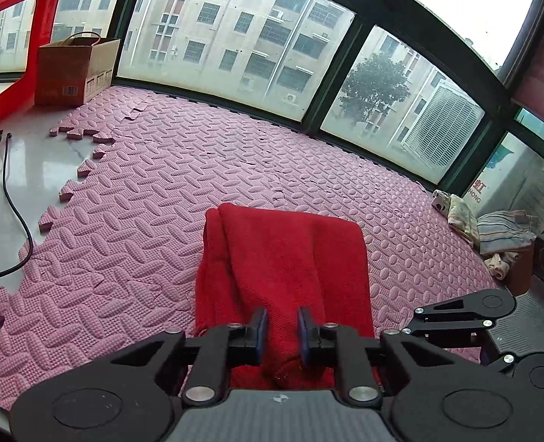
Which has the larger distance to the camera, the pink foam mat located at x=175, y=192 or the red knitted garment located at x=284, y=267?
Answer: The pink foam mat
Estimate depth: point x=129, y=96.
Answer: 55 cm
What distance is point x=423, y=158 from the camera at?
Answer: 89 cm
